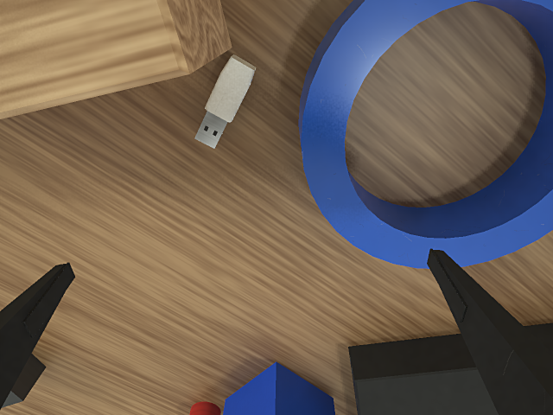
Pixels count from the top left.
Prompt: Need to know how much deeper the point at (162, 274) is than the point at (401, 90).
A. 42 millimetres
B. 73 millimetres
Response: A. 42 millimetres

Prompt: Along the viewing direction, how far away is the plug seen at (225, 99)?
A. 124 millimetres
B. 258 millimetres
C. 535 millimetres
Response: A. 124 millimetres

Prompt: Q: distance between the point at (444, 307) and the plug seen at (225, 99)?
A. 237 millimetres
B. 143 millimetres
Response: B. 143 millimetres

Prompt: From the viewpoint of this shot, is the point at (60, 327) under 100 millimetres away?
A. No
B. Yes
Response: A. No

